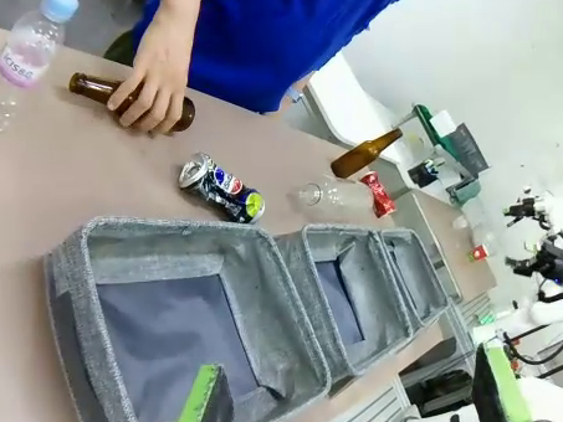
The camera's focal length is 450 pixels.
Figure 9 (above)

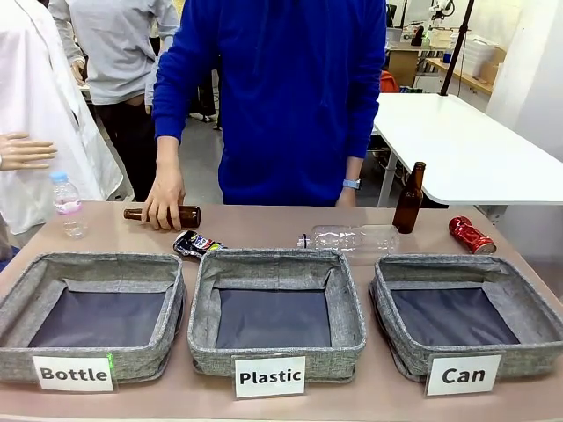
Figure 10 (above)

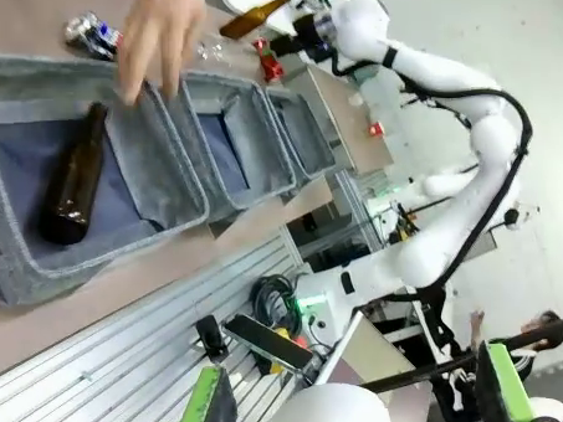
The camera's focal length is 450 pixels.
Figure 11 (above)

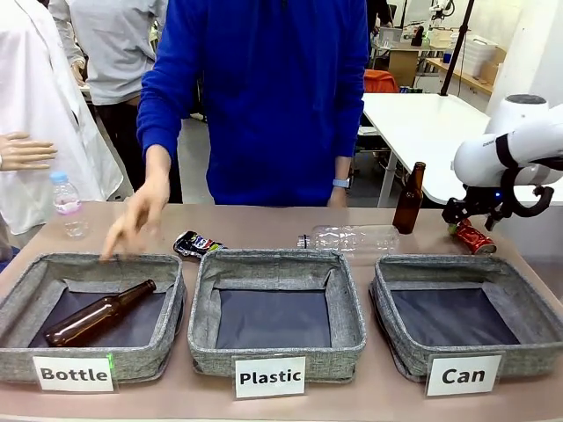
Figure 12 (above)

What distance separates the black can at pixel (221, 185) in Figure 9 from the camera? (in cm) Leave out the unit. 63.2
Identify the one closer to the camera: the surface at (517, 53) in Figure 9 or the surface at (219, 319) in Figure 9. surface at (219, 319) in Figure 9
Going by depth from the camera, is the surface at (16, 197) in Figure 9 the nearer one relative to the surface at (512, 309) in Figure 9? Yes
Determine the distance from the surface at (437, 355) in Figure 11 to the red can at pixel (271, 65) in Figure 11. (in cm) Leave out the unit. 158.7
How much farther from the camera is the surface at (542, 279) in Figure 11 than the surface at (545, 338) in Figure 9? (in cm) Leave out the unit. 86.2
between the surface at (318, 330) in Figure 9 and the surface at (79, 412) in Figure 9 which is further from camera surface at (318, 330) in Figure 9
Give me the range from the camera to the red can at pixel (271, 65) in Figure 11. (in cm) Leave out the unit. 122.0
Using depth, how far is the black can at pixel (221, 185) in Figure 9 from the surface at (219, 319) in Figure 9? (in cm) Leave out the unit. 19.5
